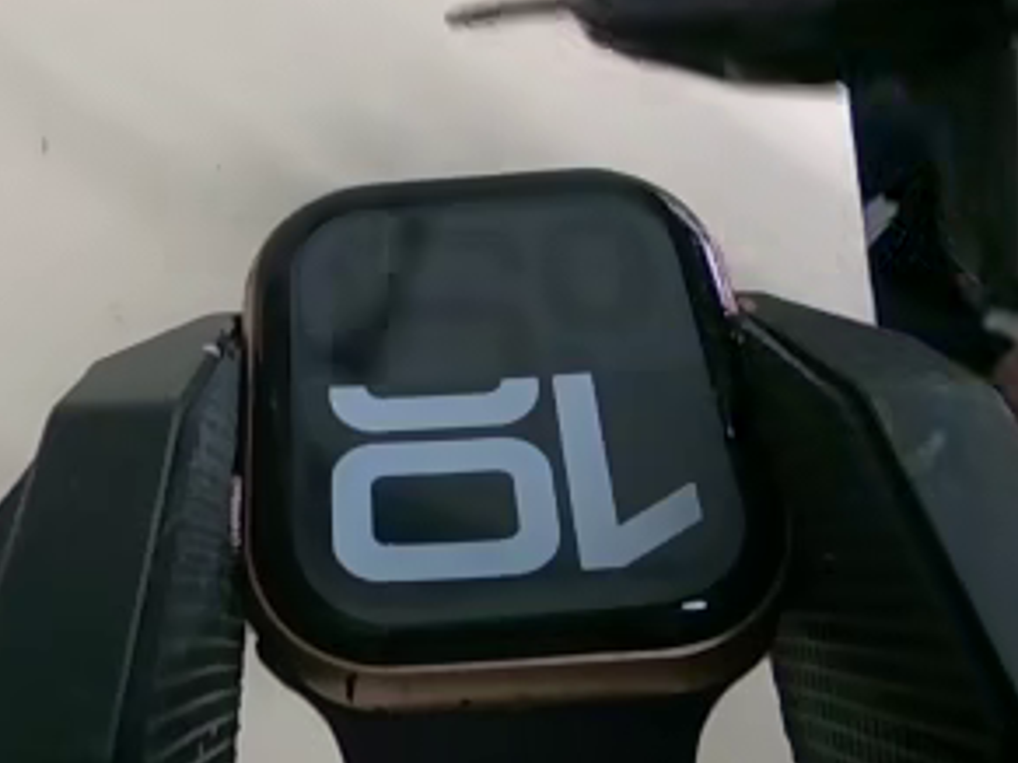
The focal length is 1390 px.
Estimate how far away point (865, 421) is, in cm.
7.4
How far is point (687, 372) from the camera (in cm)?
9.2
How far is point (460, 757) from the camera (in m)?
0.084
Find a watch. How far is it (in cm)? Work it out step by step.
Location: (509, 512)
Opposite edges: (250, 614), (771, 614)
Apparent span = 771 - 250 = 521 px
Real span ≈ 3.2 cm
Distance from the camera = focal length × real span / apparent span = 1390 × 3.2 / 521 = 8.5 cm
